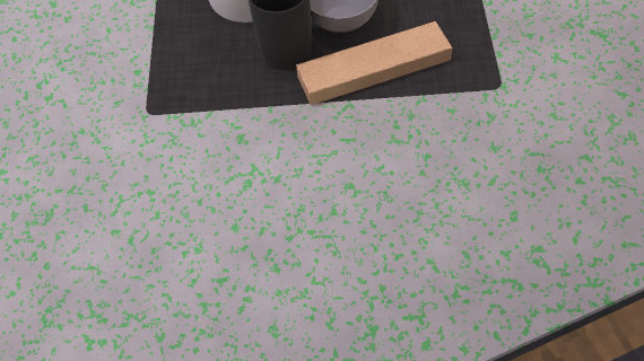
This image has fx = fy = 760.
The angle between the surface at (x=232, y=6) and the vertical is 5 degrees.
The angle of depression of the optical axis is 58 degrees.
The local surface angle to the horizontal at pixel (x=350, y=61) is 0 degrees.
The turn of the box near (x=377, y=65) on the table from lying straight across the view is 20 degrees.
